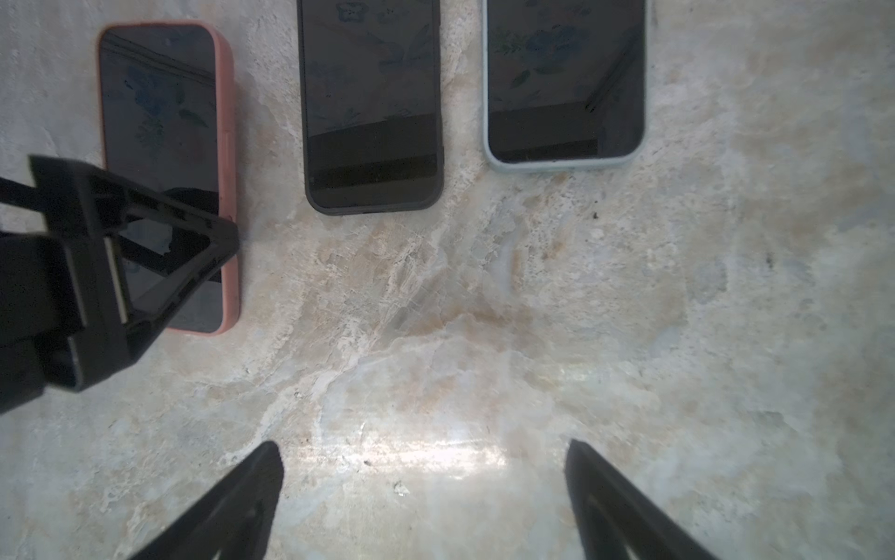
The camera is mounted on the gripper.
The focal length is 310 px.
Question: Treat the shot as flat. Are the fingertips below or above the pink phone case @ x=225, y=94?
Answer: Below.

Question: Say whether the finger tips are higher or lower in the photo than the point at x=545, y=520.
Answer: Higher.

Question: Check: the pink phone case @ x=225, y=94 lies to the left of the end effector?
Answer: Yes.

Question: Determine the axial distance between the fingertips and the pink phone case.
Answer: 0.125 m.

